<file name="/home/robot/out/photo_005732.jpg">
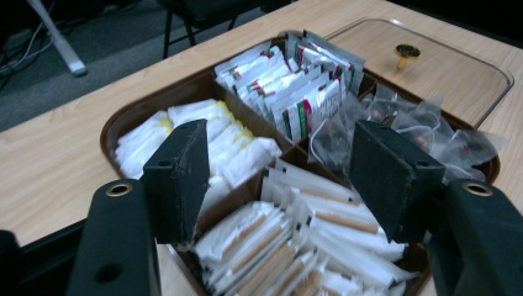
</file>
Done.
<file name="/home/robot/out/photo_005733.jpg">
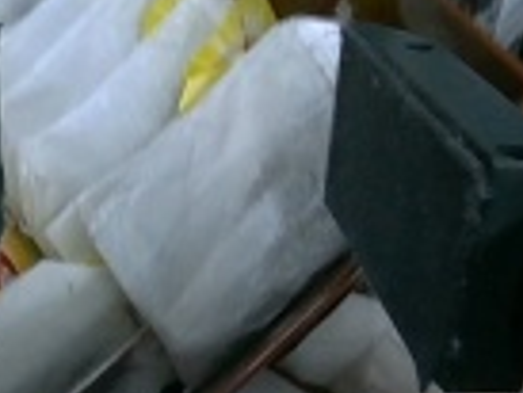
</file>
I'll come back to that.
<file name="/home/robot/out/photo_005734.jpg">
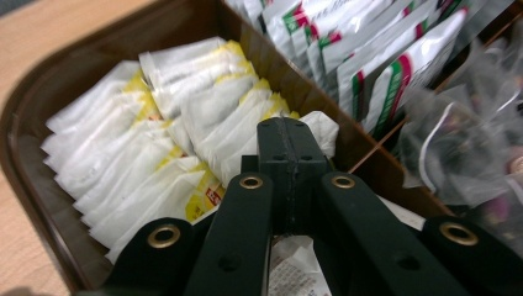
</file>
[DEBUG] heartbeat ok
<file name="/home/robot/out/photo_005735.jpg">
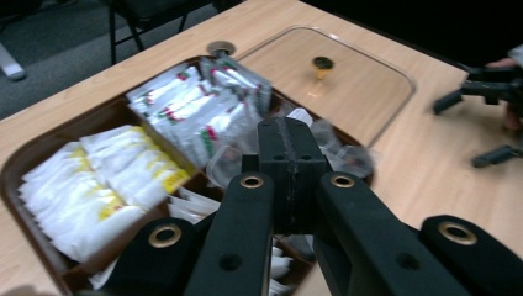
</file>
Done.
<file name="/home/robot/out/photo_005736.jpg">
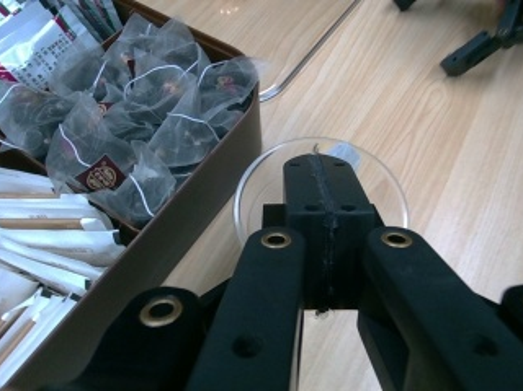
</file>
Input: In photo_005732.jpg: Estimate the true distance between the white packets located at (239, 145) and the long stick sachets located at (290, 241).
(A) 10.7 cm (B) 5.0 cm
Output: A
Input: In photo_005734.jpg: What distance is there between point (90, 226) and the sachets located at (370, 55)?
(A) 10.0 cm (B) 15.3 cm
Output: B
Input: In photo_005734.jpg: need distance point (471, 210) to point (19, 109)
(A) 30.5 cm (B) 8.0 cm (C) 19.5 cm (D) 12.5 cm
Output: C
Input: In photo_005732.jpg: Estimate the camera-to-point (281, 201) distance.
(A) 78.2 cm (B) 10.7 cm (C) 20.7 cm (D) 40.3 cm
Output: C
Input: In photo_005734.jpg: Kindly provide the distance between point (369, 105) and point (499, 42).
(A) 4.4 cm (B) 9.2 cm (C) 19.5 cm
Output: B
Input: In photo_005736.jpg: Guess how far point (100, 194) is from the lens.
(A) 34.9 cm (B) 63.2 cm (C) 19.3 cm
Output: C
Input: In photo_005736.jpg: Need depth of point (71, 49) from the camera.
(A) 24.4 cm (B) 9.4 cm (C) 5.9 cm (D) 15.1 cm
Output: A
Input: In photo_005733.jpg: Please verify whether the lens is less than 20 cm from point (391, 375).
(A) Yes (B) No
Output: A
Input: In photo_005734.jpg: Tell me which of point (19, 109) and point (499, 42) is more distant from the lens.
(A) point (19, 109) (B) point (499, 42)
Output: B
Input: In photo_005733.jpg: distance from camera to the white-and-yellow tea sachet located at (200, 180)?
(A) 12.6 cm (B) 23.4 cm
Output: A
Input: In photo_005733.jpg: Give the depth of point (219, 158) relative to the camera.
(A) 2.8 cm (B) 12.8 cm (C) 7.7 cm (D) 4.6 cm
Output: B
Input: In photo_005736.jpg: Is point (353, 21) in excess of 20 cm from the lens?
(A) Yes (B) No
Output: A
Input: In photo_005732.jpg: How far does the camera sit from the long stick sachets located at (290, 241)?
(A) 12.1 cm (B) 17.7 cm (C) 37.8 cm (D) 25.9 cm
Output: B
